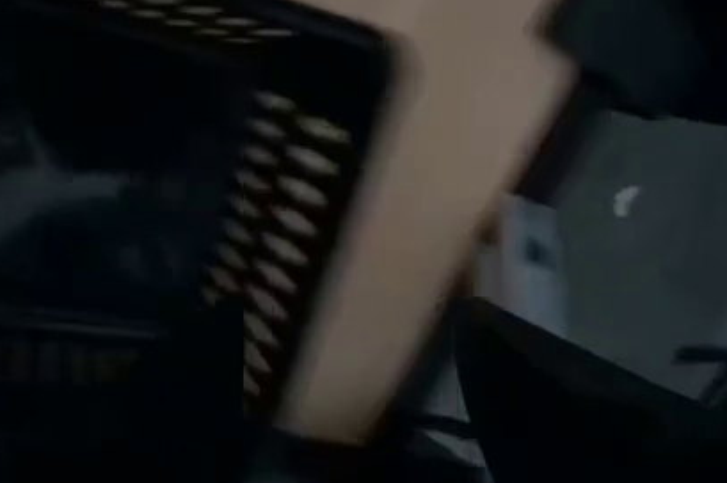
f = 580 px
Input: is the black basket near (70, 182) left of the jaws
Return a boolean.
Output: True
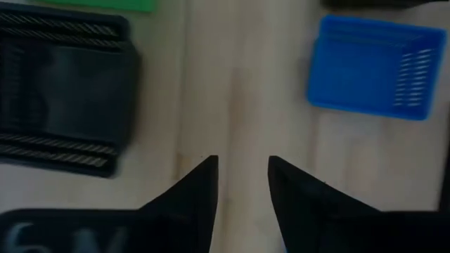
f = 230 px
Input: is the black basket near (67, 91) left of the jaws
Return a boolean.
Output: True
